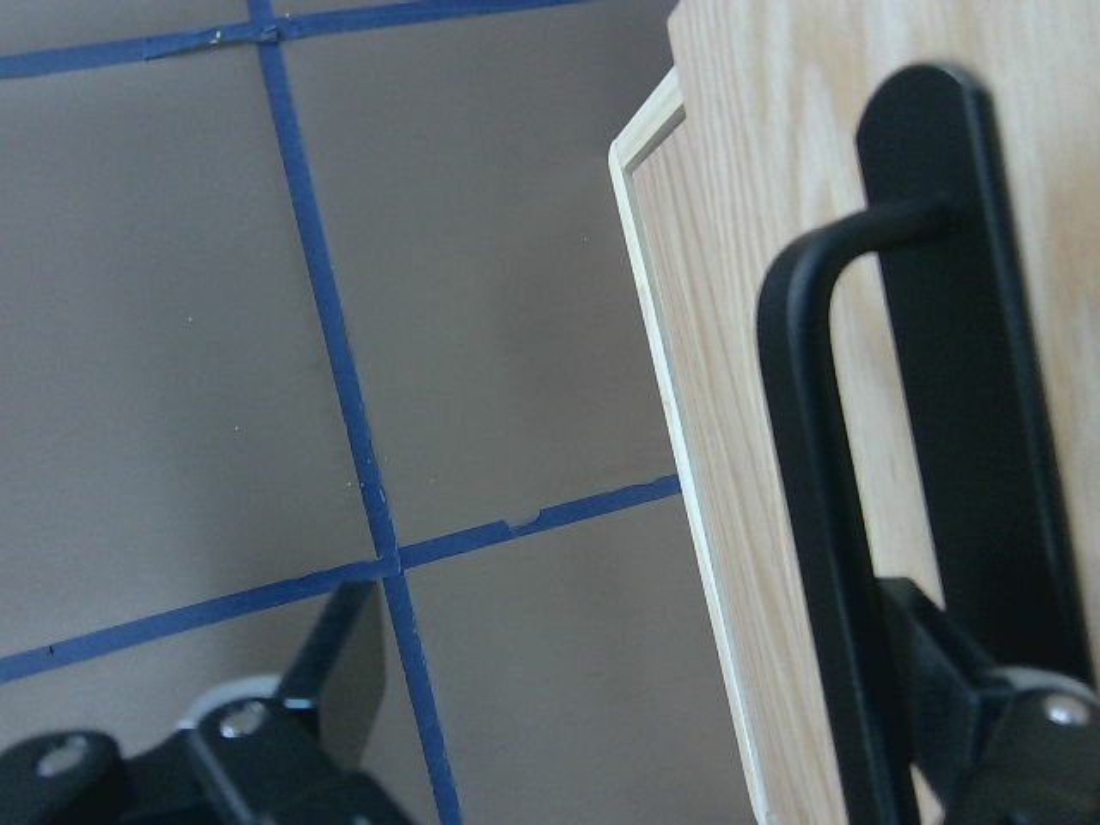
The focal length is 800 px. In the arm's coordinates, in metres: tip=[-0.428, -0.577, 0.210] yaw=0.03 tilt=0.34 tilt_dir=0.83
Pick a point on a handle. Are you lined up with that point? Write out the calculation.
Handle: at (825, 516)
Spot straight below the gripper: (490, 513)
Error right in the image ≈ 0.025 m
Error up in the image ≈ 0.020 m
Image right, in the arm's axes = (cos(yaw), sin(yaw)) = (cos(0.03), sin(0.03)) = (1.000, 0.030)
Image up, in the arm's axes = (-sin(yaw), cos(yaw)) = (-0.030, 1.000)
Move = error right × image right + error up × image up = 0.025 × (1.000, 0.030) + 0.020 × (-0.030, 1.000) = (0.024, 0.021) m
New position = tip + move = (-0.428, -0.577) + (0.024, 0.021) = (-0.404, -0.556) m
Distance to move = √(0.024² + 0.021²) = 0.032 m
Lined up (within 0.02 m)? 0.032 ≥ 0.02, so no
